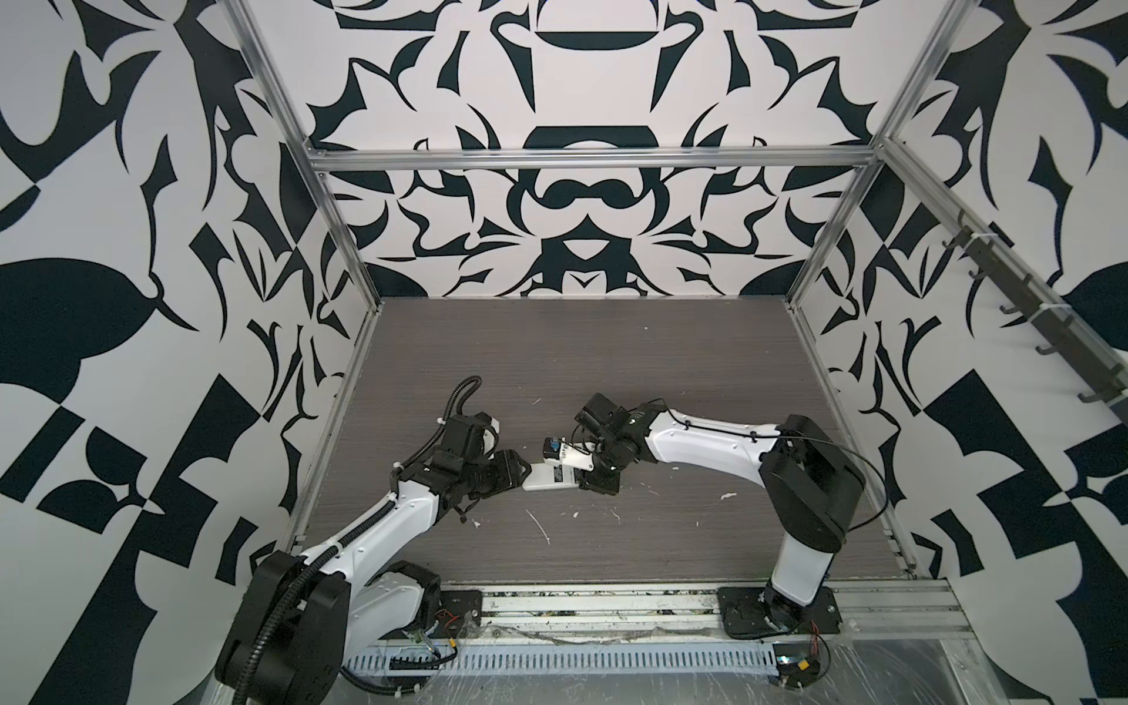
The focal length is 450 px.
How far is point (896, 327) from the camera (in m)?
0.902
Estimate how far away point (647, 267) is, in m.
1.199
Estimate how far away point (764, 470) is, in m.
0.480
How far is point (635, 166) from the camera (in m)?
0.983
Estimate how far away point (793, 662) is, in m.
0.722
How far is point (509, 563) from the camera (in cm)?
81.4
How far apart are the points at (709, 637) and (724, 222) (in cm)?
87.7
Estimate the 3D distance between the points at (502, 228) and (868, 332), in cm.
87.6
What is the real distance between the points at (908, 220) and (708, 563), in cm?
76.7
